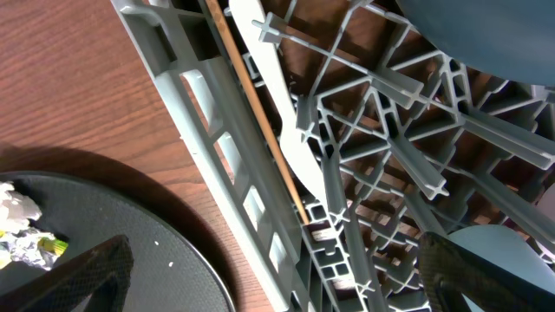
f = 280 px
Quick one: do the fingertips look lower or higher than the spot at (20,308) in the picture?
higher
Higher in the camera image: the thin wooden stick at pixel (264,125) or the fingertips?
the thin wooden stick at pixel (264,125)
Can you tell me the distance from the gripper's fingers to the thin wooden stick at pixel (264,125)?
13.3 cm
